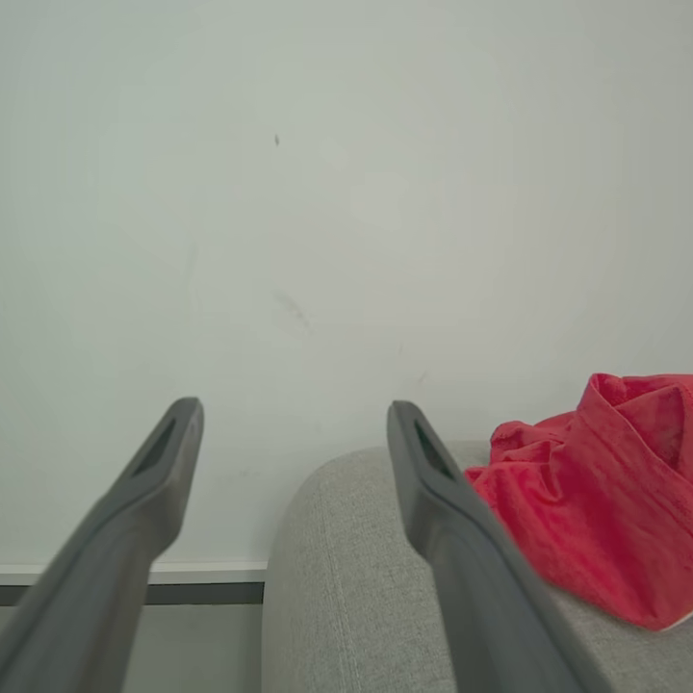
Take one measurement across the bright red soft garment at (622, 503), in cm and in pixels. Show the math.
Actual size ≈ 12.9 cm
Edges: (622, 618), (624, 377)
Size in pixels = √((624 - 622)² + (618 - 377)²) = 241 px
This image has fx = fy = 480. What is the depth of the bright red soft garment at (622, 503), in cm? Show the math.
Depth = focal length × actual size / size in pixels = 480 × 12.9 / 241 = 25.7 cm
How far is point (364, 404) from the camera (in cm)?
57.1
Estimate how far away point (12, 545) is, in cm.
60.6
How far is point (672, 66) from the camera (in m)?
0.465
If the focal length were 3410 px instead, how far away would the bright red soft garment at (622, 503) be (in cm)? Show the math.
Depth = focal length × actual size / size in pixels = 3410 × 12.9 / 241 = 182.5 cm
